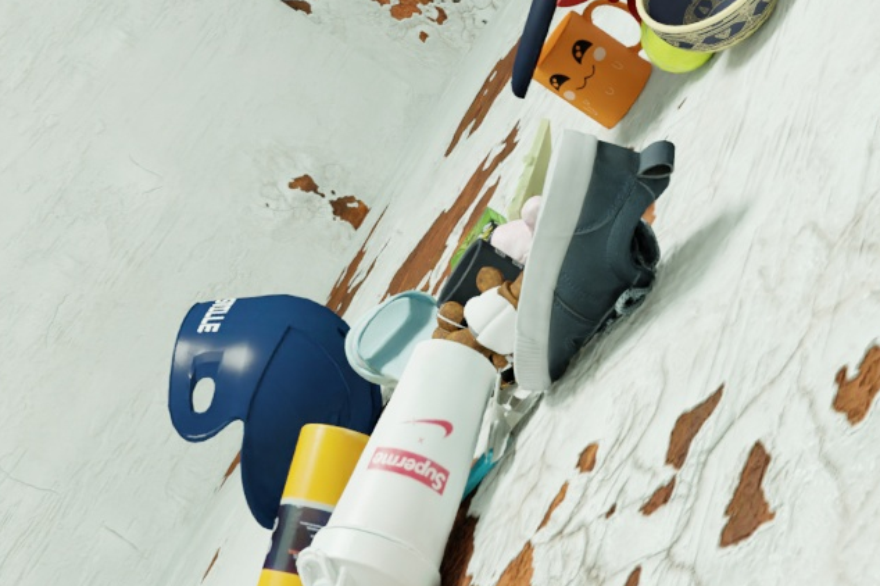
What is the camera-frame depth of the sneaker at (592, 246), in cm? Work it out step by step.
Edges: (583, 132), (543, 391)
Actual span parallel to the image plane ≈ 17.6 cm
Apparent span = √((583 - 543)² + (391 - 132)²) = 262 px
Focal length ≈ 1270 px
Distance = focal length · actual span / apparent span = 1270 · 17.6 / 262 = 85.3 cm
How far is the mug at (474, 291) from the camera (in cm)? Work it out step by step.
Edges: (485, 238), (485, 354)
Actual span parallel to the image plane ≈ 10.1 cm
Apparent span = 354 - 238 = 116 px
Distance = focal length · actual span / apparent span = 1270 · 10.1 / 116 = 110.6 cm
